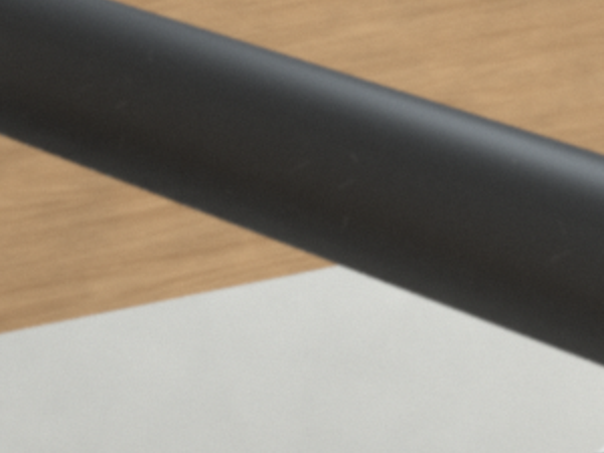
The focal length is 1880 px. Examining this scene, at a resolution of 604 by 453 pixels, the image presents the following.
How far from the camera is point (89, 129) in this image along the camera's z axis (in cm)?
51.3

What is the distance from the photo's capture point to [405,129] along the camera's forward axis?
0.466 metres

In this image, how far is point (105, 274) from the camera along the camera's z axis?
1706 millimetres

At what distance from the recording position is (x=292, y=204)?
47.7 centimetres
